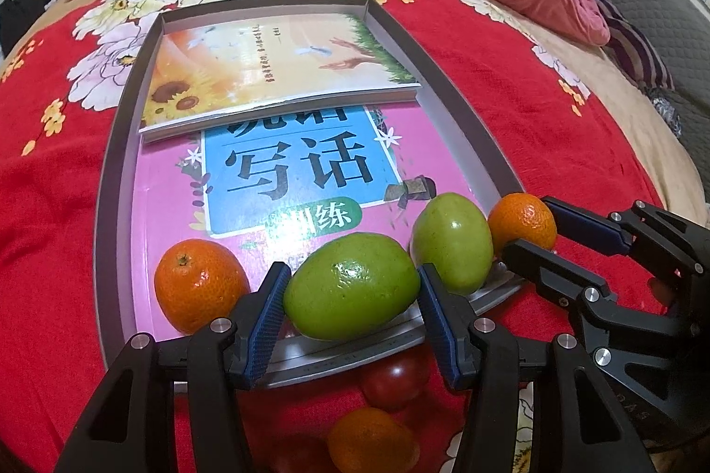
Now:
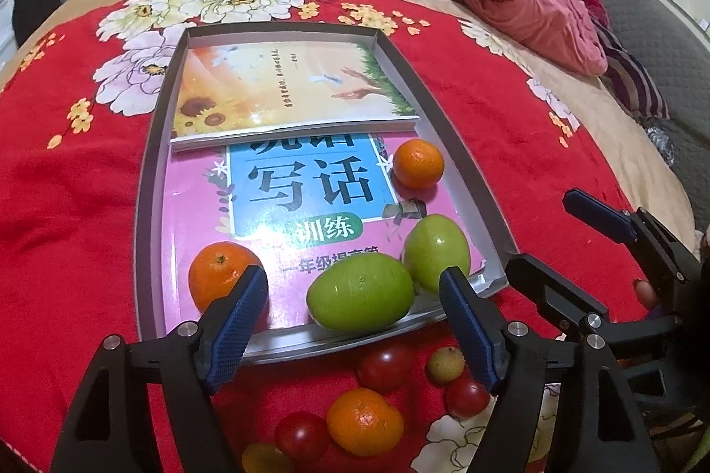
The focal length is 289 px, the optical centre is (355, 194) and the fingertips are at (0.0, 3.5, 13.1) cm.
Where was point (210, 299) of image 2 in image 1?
[180, 306]
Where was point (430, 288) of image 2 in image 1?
[447, 283]
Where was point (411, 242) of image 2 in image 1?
[421, 227]
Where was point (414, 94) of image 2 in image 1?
[414, 61]
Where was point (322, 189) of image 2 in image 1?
[311, 171]
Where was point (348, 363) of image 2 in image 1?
[353, 380]
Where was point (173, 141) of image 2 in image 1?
[142, 131]
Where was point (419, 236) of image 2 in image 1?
[430, 219]
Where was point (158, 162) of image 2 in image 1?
[126, 155]
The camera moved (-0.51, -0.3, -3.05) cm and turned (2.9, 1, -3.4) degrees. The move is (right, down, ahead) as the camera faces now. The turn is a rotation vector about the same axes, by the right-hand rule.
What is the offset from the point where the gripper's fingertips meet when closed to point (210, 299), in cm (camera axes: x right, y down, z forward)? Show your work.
In image 1: (180, 306)
Lens distortion: too large to triangulate
Depth by eye ≈ 11.1 cm
Right of the camera ≈ -6.5 cm
Down from the camera ≈ 4.7 cm
From the fingertips = (right, down, depth) - fingertips = (-6.5, 4.7, 11.1) - (0.0, 3.5, 13.1) = (-6.5, 1.2, -2.0) cm
Between the fingers? no
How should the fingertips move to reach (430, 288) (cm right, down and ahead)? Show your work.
In image 1: (447, 283)
Lens distortion: small
Without the rotation = (447, 283) rotated by (-2.9, -1, 3.4) degrees = (437, 304)
Parallax in y = 304 - 288 = 16 px
Pixels from centre = 304 - 194 = 110 px
Depth = (focal length · move down - pixels from centre · move ahead) / parallax = (289 · (-0.3) - 110 · (-3.05)) / 16 = (-86.7 - (-335.5)) / 16 = 248.8 / 16 = 15.6 cm
Right of the camera ≈ 4.3 cm
Down from the camera ≈ 5.4 cm
From the fingertips = (right, down, depth) - fingertips = (4.3, 5.4, 15.6) - (0.0, 3.5, 13.1) = (4.3, 1.9, 2.5) cm
Between the fingers? no
